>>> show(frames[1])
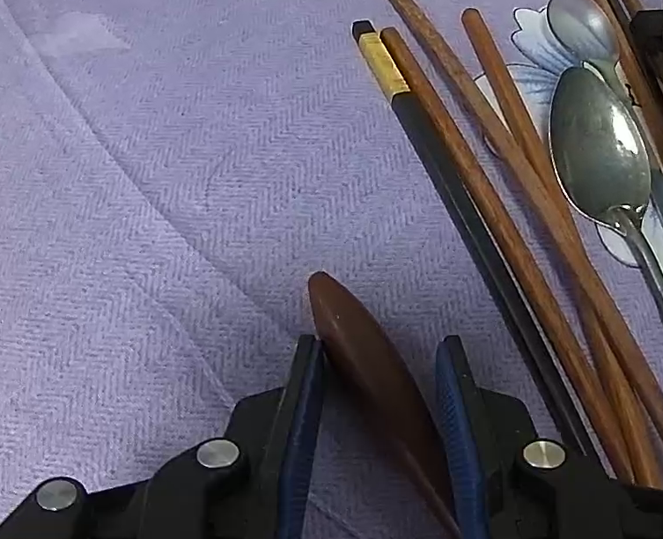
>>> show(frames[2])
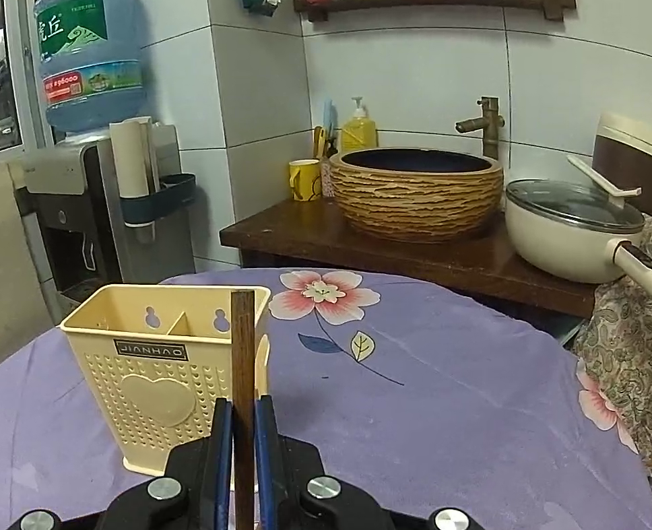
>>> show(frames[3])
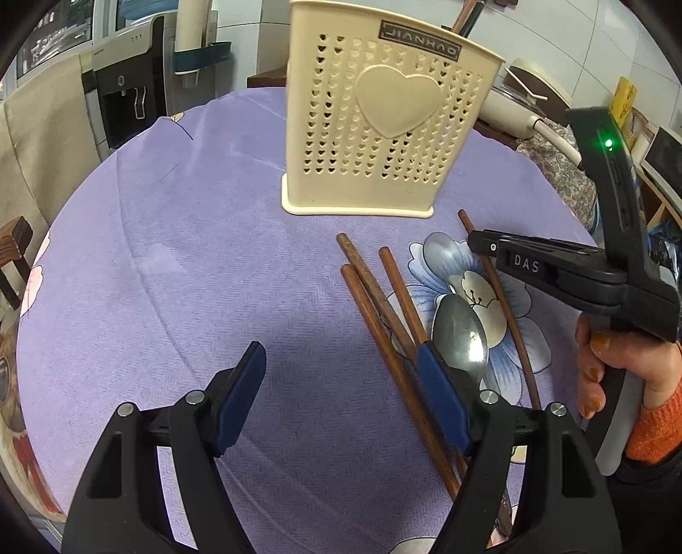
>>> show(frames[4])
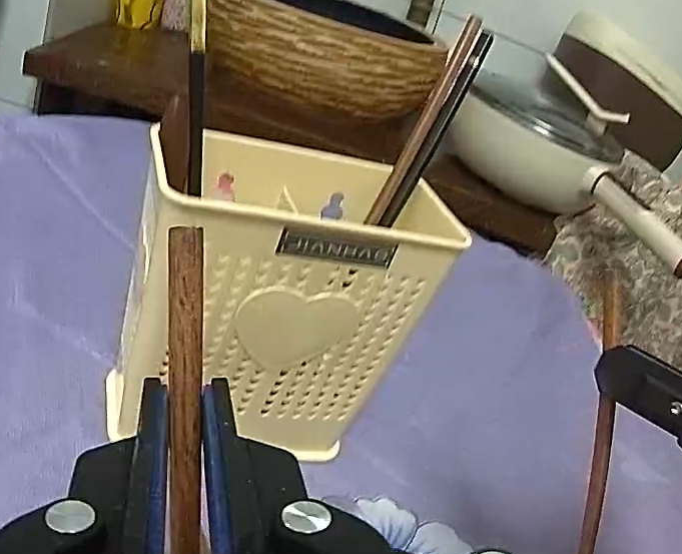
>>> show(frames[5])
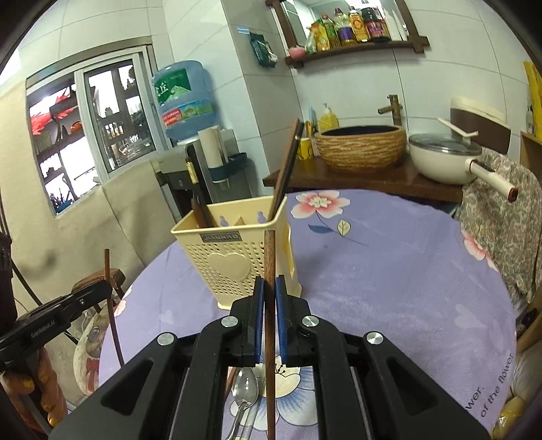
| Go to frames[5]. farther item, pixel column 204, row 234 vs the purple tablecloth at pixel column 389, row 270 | purple tablecloth at pixel column 389, row 270 |
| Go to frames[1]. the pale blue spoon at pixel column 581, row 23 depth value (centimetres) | 19.2 |
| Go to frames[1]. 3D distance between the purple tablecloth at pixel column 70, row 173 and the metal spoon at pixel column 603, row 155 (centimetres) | 16.8 |
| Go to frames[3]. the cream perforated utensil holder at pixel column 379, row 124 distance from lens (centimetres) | 14.6 |
